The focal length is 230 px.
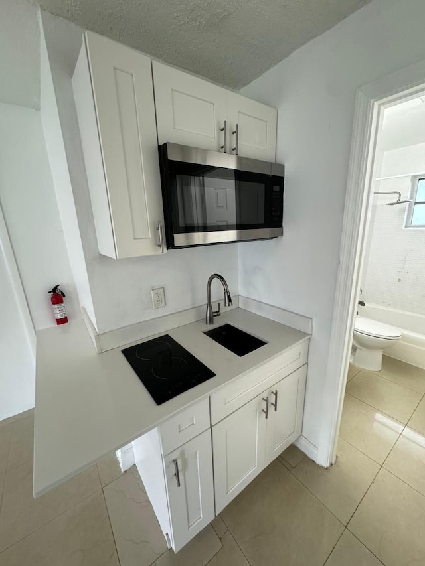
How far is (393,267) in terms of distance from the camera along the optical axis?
2.83m

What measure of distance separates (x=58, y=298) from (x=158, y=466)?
1400 millimetres

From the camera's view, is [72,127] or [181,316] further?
[181,316]

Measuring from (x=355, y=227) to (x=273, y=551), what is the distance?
163 centimetres

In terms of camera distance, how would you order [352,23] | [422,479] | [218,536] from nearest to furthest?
[352,23], [218,536], [422,479]

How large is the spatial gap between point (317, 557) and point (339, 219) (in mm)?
1643

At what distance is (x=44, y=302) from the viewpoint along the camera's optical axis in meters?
1.79

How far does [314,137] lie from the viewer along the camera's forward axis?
120 centimetres

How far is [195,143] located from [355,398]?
2.39 m

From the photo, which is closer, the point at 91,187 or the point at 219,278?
the point at 91,187

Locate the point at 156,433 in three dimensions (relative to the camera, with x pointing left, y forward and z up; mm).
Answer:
(218, 886, -587)

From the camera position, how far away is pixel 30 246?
169 centimetres

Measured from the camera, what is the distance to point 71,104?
3.36ft

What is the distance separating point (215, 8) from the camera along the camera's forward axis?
36.0 inches

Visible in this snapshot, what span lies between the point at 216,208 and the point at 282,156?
62 centimetres

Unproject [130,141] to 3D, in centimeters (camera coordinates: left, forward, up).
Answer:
(33, 92, 57)

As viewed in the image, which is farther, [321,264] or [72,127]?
[321,264]

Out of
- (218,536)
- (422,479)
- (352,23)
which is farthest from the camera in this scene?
(422,479)

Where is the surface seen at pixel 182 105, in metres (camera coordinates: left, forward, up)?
(0.13, 1.02, 0.79)

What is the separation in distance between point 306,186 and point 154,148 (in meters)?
0.83

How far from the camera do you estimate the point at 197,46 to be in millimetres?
1130

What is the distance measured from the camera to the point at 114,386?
100 centimetres

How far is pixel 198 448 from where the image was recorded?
986mm
